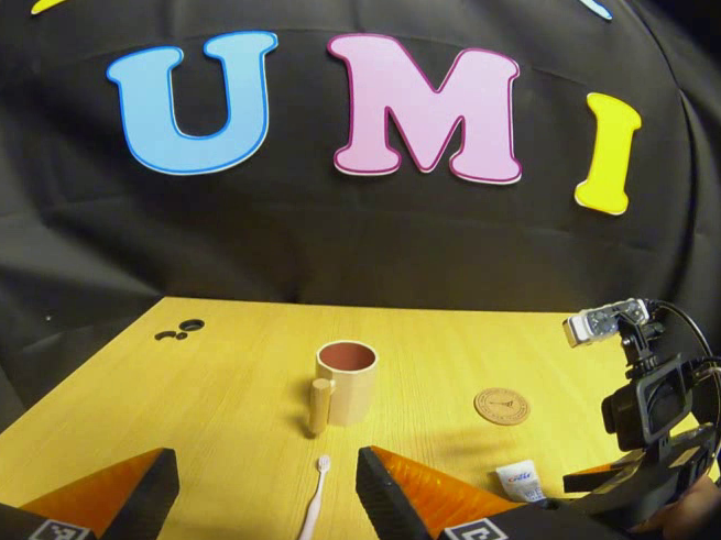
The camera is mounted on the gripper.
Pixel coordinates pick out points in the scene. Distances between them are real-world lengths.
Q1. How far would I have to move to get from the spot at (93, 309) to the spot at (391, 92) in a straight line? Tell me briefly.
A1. Approximately 78 cm.

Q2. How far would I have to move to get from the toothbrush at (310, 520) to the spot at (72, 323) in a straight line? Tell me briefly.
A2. Approximately 69 cm.

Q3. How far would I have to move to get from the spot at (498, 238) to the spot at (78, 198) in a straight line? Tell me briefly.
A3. Approximately 85 cm.

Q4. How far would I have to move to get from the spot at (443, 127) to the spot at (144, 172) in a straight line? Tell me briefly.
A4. Approximately 55 cm.

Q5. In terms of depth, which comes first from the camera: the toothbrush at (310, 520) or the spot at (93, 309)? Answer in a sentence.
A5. That would be the toothbrush at (310, 520).

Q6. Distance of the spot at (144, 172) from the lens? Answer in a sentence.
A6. I'd say 55 cm.

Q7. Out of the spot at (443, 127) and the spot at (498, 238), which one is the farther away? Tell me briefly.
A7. The spot at (498, 238), by depth.

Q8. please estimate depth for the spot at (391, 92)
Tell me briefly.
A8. Roughly 52 cm.

